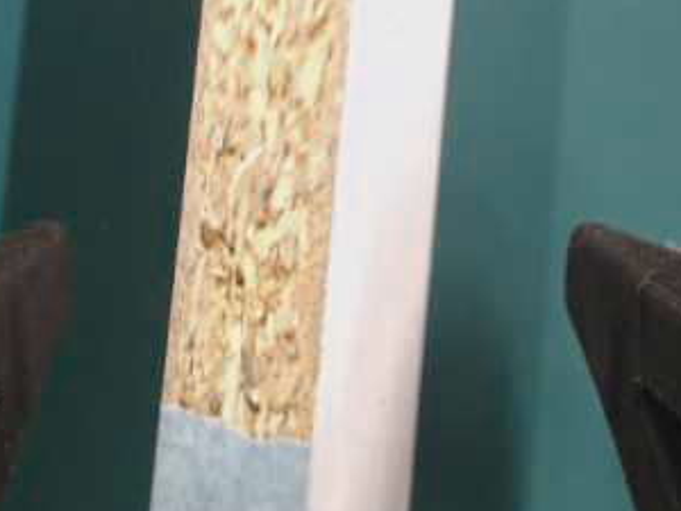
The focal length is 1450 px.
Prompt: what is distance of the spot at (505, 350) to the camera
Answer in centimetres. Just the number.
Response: 18.1

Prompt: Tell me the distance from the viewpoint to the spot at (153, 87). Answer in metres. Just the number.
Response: 0.193

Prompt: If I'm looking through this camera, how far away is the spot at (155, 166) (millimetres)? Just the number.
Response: 193

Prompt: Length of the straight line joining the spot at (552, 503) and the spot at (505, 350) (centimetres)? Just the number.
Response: 1.9

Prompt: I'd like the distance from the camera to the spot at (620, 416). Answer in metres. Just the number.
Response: 0.137

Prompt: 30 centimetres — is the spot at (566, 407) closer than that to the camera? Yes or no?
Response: Yes.

